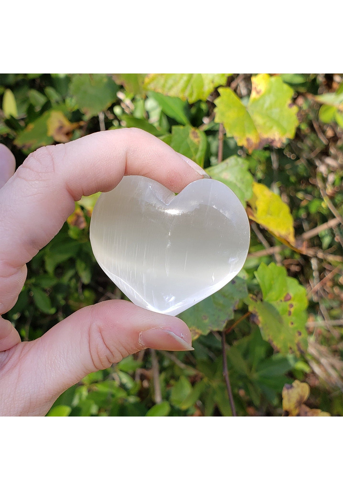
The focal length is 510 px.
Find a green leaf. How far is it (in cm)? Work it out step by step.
Pixel: (280, 309)
Edge pixels: (269, 264), (296, 354)
Size in the image = √((296 − 269)² + (354 − 264)²) = 94 px
Physical size ≈ 5.3 cm
Depth = focal length × physical size ÷ size in the image = 510 × 5.3 ÷ 94 = 28.8 cm
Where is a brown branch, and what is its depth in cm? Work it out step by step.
Pixel: (227, 375)
Edge pixels: (221, 332), (233, 416)
Size in the image = √((233 − 221)² + (416 − 332)²) = 85 px
Physical size ≈ 4.7 cm
Depth = focal length × physical size ÷ size in the image = 510 × 4.7 ÷ 85 = 28.2 cm
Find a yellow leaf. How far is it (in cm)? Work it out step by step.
Pixel: (271, 213)
Edge pixels: (252, 184), (294, 244)
Size in the image = √((294 − 252)² + (244 − 184)²) = 73 px
Physical size ≈ 4.1 cm
Depth = focal length × physical size ÷ size in the image = 510 × 4.1 ÷ 73 = 28.6 cm
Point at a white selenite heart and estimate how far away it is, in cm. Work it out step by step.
Pixel: (169, 241)
Edge pixels: (91, 238), (248, 243)
Size in the image = √((248 − 91)² + (243 − 238)²) = 157 px
Physical size ≈ 7.0 cm
Depth = focal length × physical size ÷ size in the image = 510 × 7.0 ÷ 157 = 22.7 cm
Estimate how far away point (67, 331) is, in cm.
23.0
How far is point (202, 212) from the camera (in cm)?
22.2
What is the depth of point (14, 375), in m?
0.226
